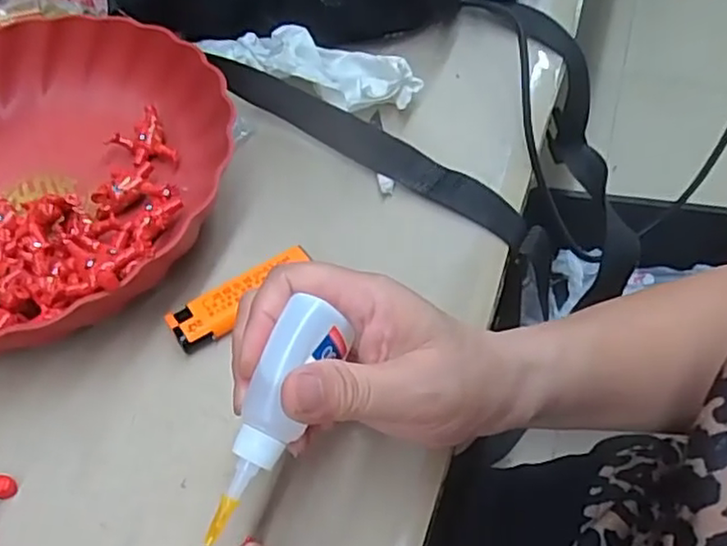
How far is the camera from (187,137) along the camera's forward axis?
0.408 m

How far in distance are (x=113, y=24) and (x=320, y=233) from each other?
20.1cm

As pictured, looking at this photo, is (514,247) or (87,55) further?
(87,55)

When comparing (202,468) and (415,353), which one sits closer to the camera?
(415,353)

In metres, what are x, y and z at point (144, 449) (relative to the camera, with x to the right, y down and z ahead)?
(-0.101, 0.081, 0.294)

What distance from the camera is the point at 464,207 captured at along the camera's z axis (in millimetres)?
383

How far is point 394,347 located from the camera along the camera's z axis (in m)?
0.247

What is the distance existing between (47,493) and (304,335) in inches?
5.85

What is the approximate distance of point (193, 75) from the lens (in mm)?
398

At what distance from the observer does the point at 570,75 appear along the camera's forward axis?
50.1cm

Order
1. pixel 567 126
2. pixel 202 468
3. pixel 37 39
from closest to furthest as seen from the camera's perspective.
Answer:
1. pixel 202 468
2. pixel 37 39
3. pixel 567 126

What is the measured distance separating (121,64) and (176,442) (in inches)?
10.29

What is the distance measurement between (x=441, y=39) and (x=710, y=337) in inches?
11.56

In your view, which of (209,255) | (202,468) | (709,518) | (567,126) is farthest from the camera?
(567,126)

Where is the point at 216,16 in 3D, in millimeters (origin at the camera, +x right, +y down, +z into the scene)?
(-108, -186, 471)

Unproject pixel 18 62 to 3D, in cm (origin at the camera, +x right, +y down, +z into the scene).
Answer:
(-23.5, -14.3, 43.1)

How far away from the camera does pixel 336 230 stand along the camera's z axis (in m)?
0.385

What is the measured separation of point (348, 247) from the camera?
381 millimetres

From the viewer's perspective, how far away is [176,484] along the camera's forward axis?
0.921 ft

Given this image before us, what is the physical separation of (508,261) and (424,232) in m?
0.050

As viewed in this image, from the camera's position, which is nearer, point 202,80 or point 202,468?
point 202,468

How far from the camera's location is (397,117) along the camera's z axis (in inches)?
17.20

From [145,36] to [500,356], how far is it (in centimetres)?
30.8
